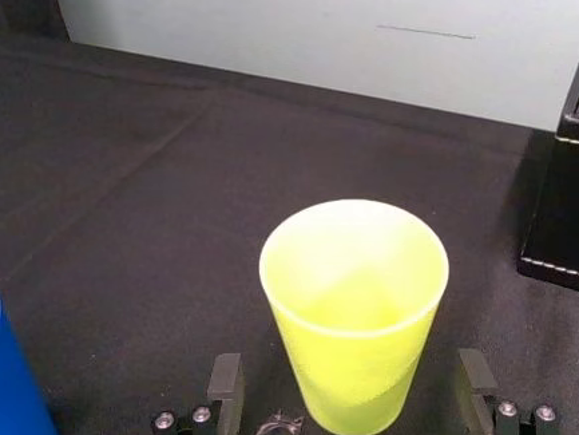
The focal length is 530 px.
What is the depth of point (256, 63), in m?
0.802
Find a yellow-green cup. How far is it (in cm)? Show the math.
Pixel: (353, 269)
Edges: (330, 203), (402, 404)
Apparent size = √((402 − 330)² + (404 − 203)²) = 214 px
Real size ≈ 8.3 cm
Distance from the camera = focal length × real size / apparent size = 530 × 8.3 / 214 = 20.6 cm
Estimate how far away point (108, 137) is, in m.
0.405
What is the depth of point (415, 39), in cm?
65.8
